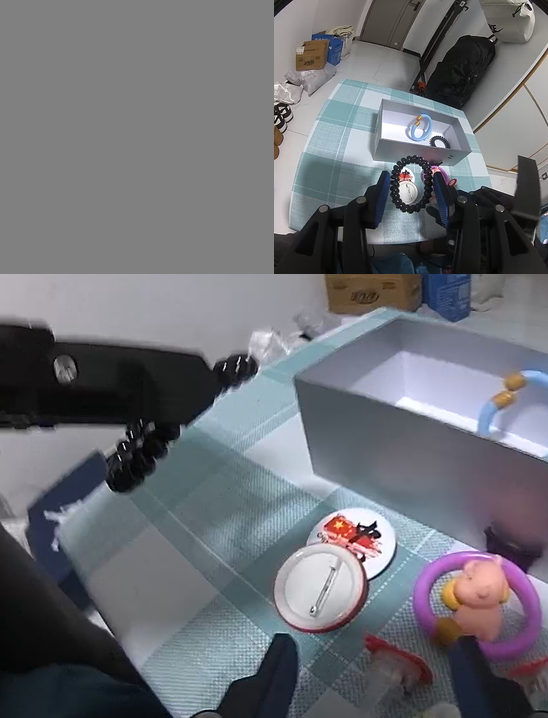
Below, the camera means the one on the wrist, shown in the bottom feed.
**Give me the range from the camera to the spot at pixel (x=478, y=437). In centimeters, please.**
~12.6 centimeters

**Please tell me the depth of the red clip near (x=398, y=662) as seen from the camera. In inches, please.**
~5.1 inches

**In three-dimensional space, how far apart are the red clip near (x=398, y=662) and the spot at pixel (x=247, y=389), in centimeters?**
~24.8 centimeters

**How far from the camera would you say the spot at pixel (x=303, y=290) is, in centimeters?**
~116.8 centimeters

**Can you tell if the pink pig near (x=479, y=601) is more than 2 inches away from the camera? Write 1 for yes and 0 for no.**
1

